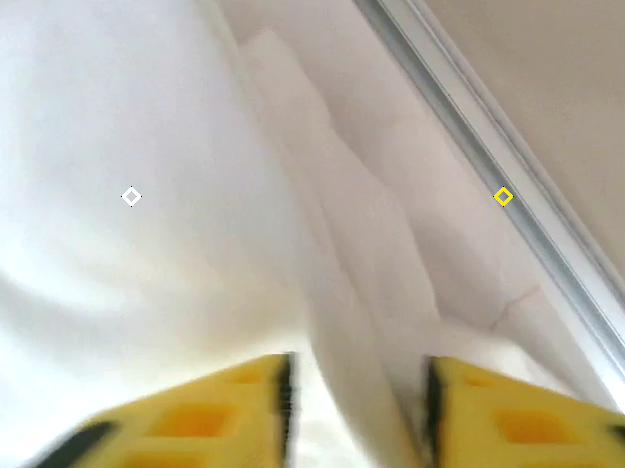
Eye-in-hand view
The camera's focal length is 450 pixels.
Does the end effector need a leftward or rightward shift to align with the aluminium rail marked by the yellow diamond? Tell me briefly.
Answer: The aluminium rail marked by the yellow diamond? right.
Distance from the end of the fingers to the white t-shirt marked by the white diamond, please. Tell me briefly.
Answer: Estimated at 3 inches.
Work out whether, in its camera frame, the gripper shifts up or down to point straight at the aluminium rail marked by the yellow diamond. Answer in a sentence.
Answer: Go up.
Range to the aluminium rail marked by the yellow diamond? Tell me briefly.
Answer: Looks like 6 inches.
